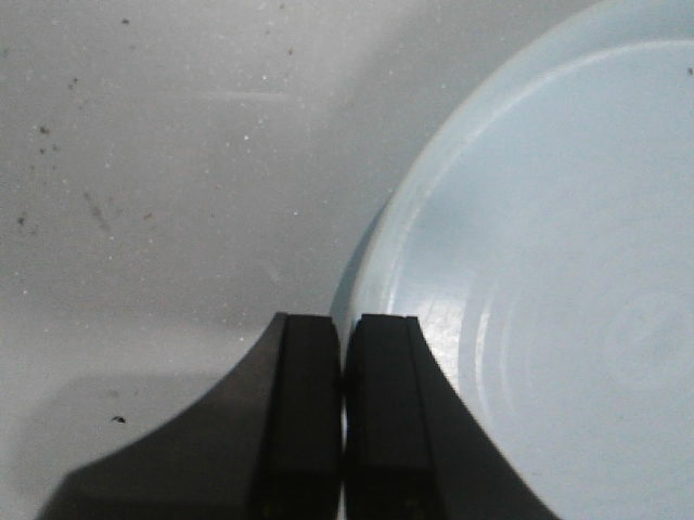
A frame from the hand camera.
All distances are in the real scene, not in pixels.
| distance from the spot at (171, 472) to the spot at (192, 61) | 3.5 in |
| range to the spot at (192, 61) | 4.8 in |
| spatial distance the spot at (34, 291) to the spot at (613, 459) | 6.3 in |
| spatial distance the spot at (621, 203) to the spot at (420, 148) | 2.2 in |
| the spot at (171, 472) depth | 2.6 in |
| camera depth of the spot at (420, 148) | 5.3 in |
